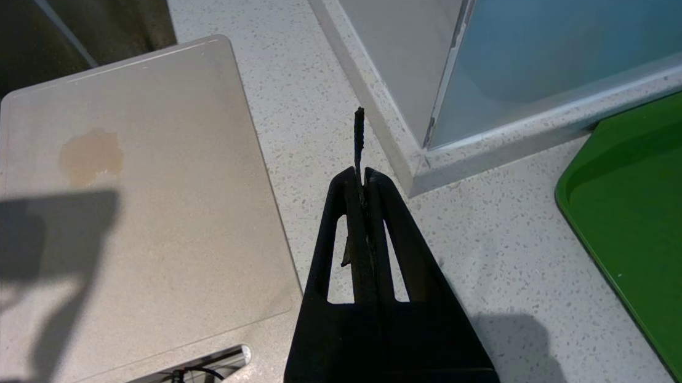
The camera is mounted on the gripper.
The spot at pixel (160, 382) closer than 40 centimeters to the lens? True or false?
true
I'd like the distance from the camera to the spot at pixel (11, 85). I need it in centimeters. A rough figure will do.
around 69 centimeters
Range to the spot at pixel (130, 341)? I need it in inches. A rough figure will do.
around 12 inches
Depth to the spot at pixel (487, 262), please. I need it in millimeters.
around 331 millimeters
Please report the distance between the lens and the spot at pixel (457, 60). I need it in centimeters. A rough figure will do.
around 25 centimeters
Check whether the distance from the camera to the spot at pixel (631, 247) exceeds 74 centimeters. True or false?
false
